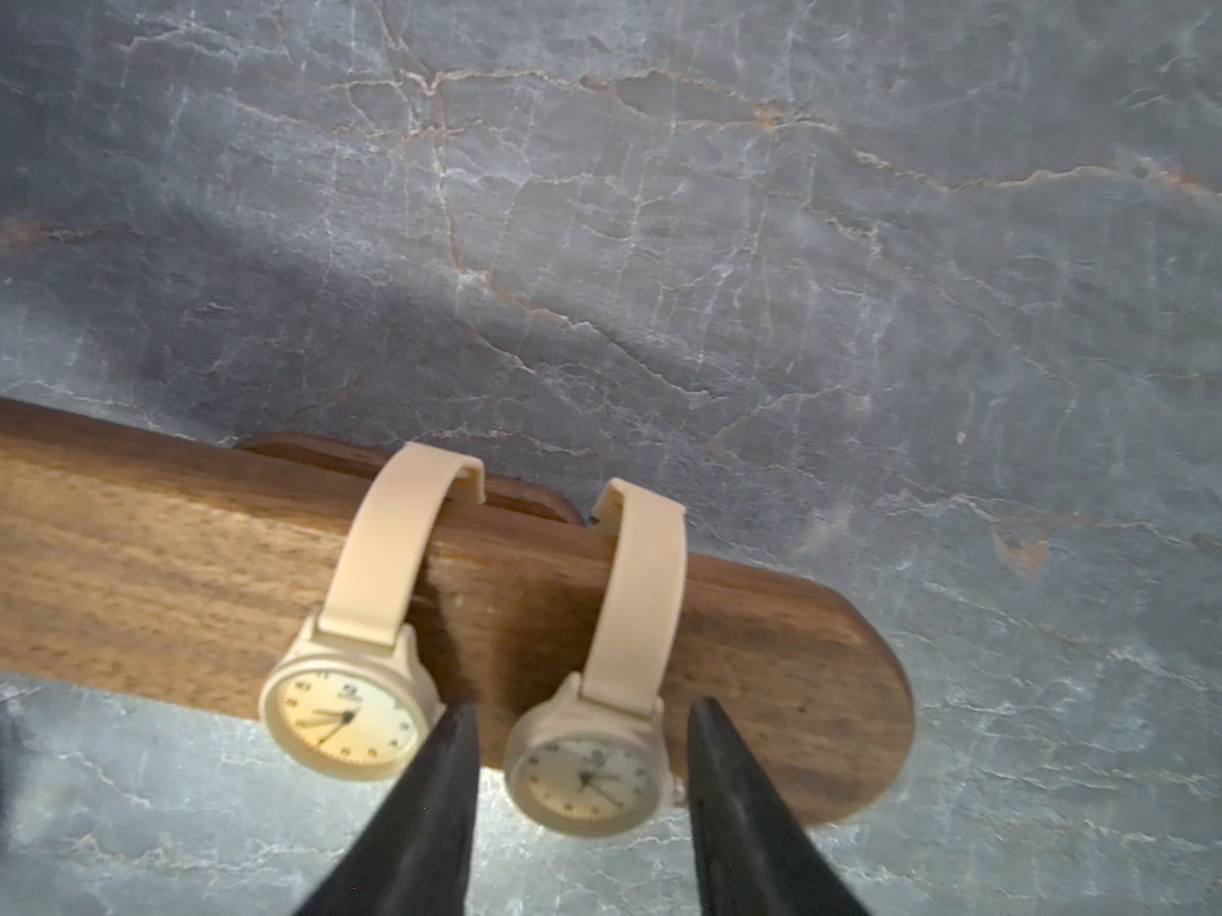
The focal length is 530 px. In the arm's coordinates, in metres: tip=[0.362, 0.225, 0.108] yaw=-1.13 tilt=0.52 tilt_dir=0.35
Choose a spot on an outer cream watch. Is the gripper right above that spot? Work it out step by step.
Outer cream watch: pixel (588, 781)
Spot straight below the gripper: (582, 734)
Error right in the picture ≈ 0.002 m
Error up in the picture ≈ -0.011 m
Picture right, in the arm's axes = (cos(yaw), sin(yaw)) = (cos(-1.13), sin(-1.13)) = (0.427, -0.904)
Picture up, in the arm's axes = (-sin(yaw), cos(yaw)) = (0.904, 0.427)
Move = error right × picture right + error up × picture up = 0.002 × (0.427, -0.904) + (-0.011) × (0.904, 0.427) = (-0.009, -0.007) m
Goal = tip + move = (0.362, 0.225) + (-0.009, -0.007) = (0.353, 0.218) m
Distance to move = √((-0.009)² + (-0.007)²) = 0.011 m
Lined up (within 0.02 m)? 0.011 < 0.02, so yes
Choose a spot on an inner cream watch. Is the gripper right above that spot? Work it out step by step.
Inner cream watch: pixel (350, 723)
Spot straight below the gripper: (582, 734)
Error right in the picture ≈ -0.044 m
Error up in the picture ≈ 0.001 m
Picture right, in the arm's axes = (cos(yaw), sin(yaw)) = (cos(-1.13), sin(-1.13)) = (0.427, -0.904)
Picture up, in the arm's axes = (-sin(yaw), cos(yaw)) = (0.904, 0.427)
Move = error right × picture right + error up × picture up = -0.044 × (0.427, -0.904) + 0.001 × (0.904, 0.427) = (-0.018, 0.040) m
Goal = tip + move = (0.362, 0.225) + (-0.018, 0.040) = (0.344, 0.265) m
Distance to move = √((-0.018)² + 0.040²) = 0.044 m
Lined up (within 0.02 m)? 0.044 ≥ 0.02, so no
